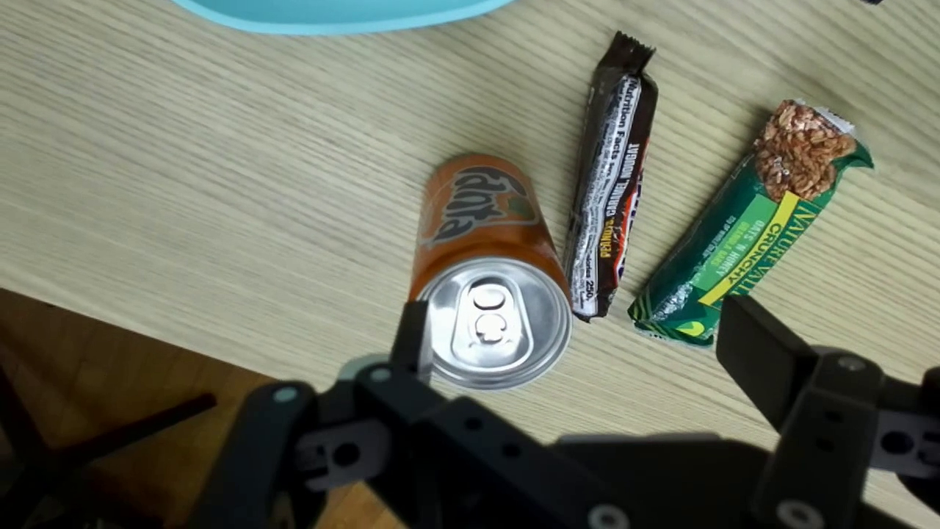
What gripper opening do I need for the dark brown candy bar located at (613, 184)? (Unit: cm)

2.9 cm

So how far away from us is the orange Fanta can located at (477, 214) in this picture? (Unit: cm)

19.4 cm

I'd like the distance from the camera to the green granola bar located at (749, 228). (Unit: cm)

25.1 cm

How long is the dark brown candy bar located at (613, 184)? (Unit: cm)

12.9 cm

